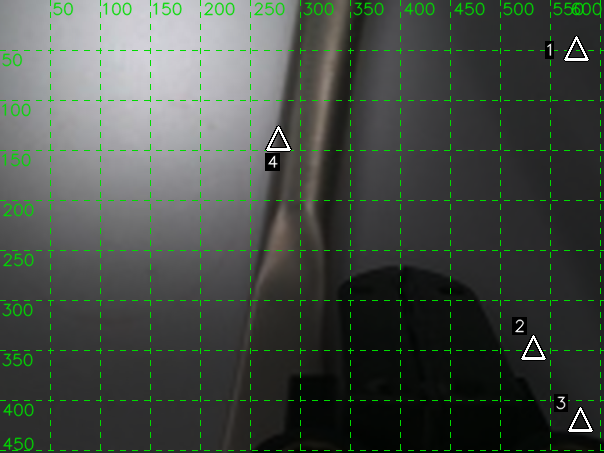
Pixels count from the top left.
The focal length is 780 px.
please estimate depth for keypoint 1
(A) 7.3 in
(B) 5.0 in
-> B
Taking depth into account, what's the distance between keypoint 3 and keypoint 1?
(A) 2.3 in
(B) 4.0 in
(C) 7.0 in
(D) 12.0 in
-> A
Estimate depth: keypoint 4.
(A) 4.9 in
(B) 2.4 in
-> A
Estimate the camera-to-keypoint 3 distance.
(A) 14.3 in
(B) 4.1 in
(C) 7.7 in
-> B
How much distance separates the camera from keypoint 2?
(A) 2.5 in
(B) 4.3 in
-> B
